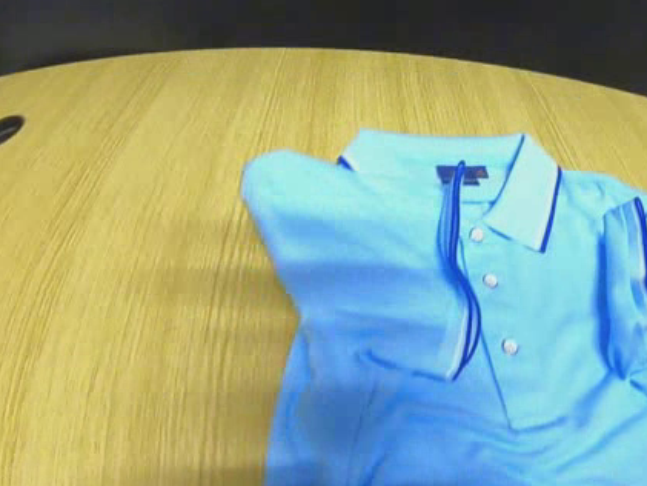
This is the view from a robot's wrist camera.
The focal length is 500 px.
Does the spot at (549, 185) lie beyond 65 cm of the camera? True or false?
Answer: false
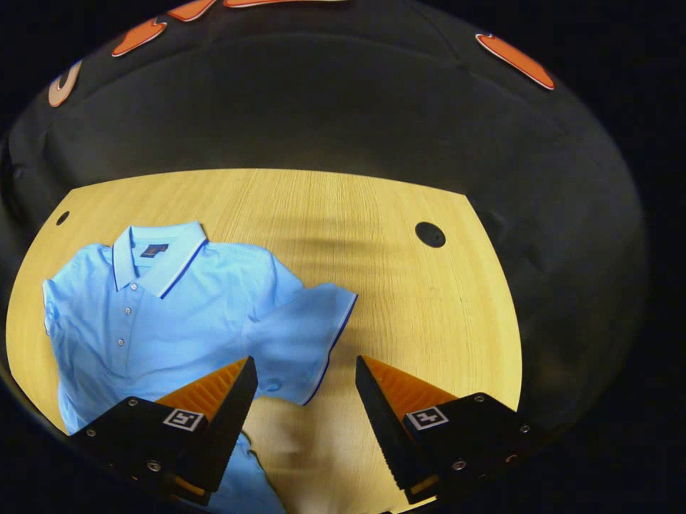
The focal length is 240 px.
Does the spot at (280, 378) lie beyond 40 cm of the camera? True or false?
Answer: false
